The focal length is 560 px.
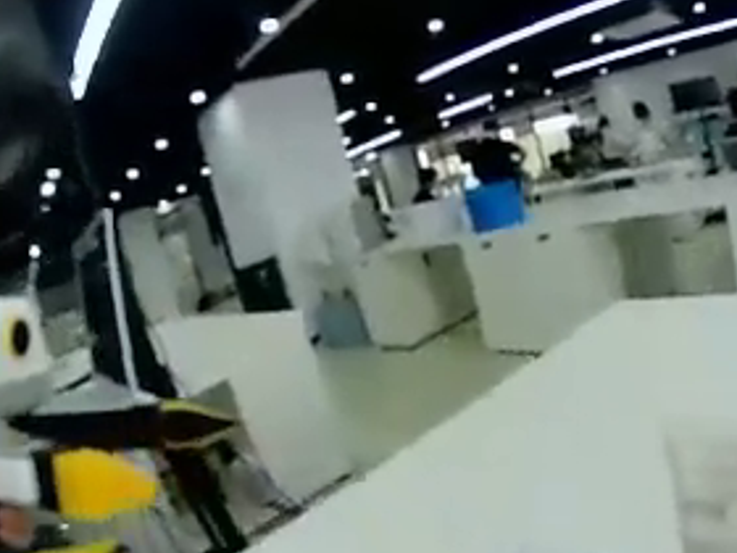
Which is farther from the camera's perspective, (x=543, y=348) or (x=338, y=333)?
(x=338, y=333)

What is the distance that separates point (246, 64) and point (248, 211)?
1.32m

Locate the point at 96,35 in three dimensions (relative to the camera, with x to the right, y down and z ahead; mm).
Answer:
(-1614, -1382, 2693)

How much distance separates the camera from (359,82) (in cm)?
550.2

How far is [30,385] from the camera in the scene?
10.75 inches

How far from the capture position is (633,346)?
81.7 cm

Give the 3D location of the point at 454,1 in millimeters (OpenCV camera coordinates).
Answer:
(675, -2444, 4412)

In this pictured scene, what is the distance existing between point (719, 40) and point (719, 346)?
5899 mm

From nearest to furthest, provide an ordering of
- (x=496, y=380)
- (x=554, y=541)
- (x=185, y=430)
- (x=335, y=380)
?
(x=185, y=430)
(x=554, y=541)
(x=496, y=380)
(x=335, y=380)

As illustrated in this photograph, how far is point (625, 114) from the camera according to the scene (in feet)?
16.78

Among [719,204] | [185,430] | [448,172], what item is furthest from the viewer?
[448,172]

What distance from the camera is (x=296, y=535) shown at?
59.0 cm

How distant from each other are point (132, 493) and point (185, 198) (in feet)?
19.00

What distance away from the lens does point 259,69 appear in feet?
16.07

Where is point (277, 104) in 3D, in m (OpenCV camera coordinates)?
(-0.838, -1.529, 4.720)

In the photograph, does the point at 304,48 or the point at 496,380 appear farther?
the point at 304,48

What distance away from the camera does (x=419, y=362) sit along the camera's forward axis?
355.6 cm

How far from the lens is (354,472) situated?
2.31 m

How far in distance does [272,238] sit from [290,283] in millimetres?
413

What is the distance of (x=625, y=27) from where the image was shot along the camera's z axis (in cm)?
509.5

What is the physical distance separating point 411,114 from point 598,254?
3.35 meters

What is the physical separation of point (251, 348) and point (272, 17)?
2.90 m

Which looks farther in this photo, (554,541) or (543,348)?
(543,348)
